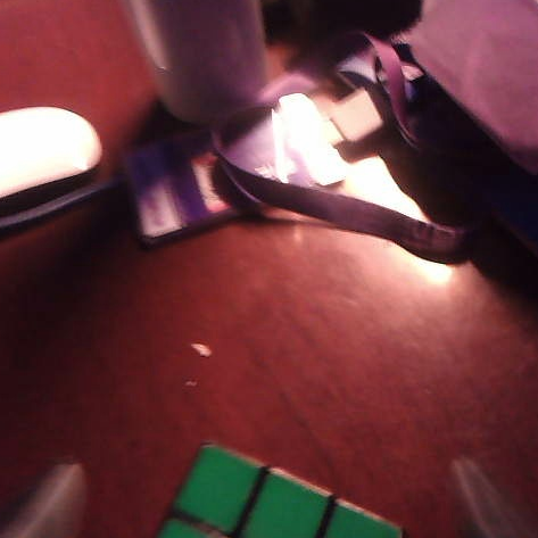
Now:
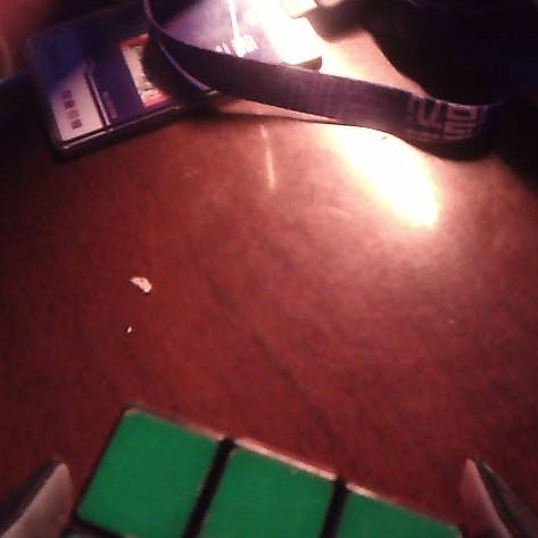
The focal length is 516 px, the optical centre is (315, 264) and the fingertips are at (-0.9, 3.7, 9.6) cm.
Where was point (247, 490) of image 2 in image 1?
[277, 498]
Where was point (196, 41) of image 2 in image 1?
[249, 162]
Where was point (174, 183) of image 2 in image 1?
[228, 272]
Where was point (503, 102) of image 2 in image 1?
[477, 228]
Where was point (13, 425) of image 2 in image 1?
[105, 450]
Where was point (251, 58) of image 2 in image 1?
[291, 181]
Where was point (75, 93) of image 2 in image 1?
[157, 199]
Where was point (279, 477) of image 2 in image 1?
[296, 493]
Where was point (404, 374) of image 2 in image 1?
[389, 430]
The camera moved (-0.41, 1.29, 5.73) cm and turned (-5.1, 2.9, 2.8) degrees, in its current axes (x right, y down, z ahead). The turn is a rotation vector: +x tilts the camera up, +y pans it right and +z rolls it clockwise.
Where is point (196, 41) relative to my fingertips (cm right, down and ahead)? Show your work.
Match in image 1: (249, 162)
Lens distortion: small
With the camera's turn undone = (249, 162) rotated by (5.1, -2.9, -2.8) degrees = (214, 116)
Disparity in y = 116 - 41 = 75 px
Pixels from centre = 116 - 264 = -148 px
Depth = (focal length · move down - pixels from centre · move ahead) / disparity = (516 · 1.29 - (-148) · 5.73) / 75 = (665.64 - (-848.04)) / 75 = 1513.68 / 75 = 20.2 cm
Right of the camera = (x - centre x) · depth / focal length = (196 - 315) · 20.2 / 516 = -4.7 cm
Down from the camera = (y - centre y) · depth / focal length = (41 - 264) · 20.2 / 516 = -8.7 cm
From the fingertips = (right, down, depth) - fingertips = (-4.7, -8.7, 20.2) - (-0.9, 3.7, 9.6) = (-3.8, -12.4, 10.6) cm
Between the fingers? no
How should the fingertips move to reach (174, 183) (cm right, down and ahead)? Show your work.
Match in image 1: (228, 272)
Lens distortion: small
With the camera's turn undone = (228, 272) rotated by (5.1, -2.9, -2.8) degrees = (200, 231)
Disparity in y = 231 - 183 = 48 px
Pixels from centre = 231 - 264 = -33 px
Depth = (focal length · move down - pixels from centre · move ahead) / disparity = (516 · 1.29 - (-33) · 5.73) / 48 = (665.64 - (-189.09)) / 48 = 854.73 / 48 = 17.8 cm
Right of the camera = (x - centre x) · depth / focal length = (174 - 315) · 17.8 / 516 = -4.9 cm
Down from the camera = (y - centre y) · depth / focal length = (183 - 264) · 17.8 / 516 = -2.8 cm
From the fingertips = (right, down, depth) - fingertips = (-4.9, -2.8, 17.8) - (-0.9, 3.7, 9.6) = (-4.0, -6.5, 8.2) cm
Between the fingers? no
